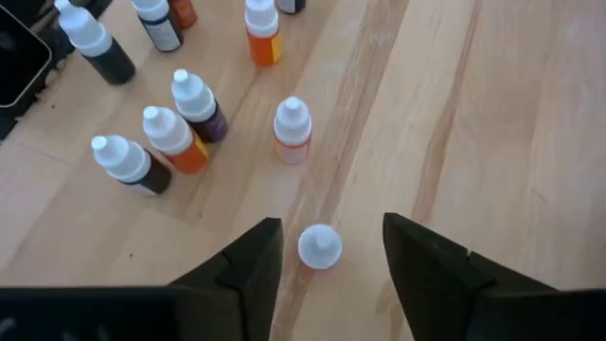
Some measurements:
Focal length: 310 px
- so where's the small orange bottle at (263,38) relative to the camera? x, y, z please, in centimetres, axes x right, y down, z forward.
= -2.2, -7.2, 16.5
